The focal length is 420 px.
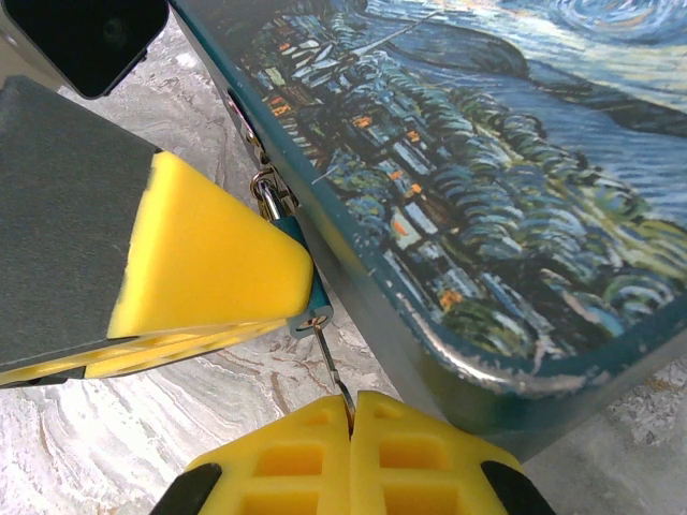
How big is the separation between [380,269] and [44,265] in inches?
2.26

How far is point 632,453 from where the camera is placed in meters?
0.116

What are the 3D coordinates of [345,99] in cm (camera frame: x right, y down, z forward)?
(0.0, -3.5, 9.3)

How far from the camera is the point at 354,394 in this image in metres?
0.154

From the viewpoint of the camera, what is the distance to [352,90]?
0.307ft

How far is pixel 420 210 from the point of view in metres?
0.075

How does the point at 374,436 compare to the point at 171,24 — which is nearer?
the point at 374,436

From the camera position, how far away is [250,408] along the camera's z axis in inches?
6.61

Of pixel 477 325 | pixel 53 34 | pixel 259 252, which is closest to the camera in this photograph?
pixel 477 325

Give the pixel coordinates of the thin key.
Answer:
(332, 367)

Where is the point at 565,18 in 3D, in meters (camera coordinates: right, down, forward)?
(0.050, -0.055, 0.095)

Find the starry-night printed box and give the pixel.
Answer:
(483, 161)

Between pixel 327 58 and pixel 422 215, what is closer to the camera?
pixel 422 215

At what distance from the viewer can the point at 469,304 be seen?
6.5 centimetres

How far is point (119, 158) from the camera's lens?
77 mm

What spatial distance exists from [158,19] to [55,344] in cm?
11.9

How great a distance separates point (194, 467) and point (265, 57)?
9.4 cm

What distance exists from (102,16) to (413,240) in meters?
0.119

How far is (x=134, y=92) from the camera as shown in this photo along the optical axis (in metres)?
0.338
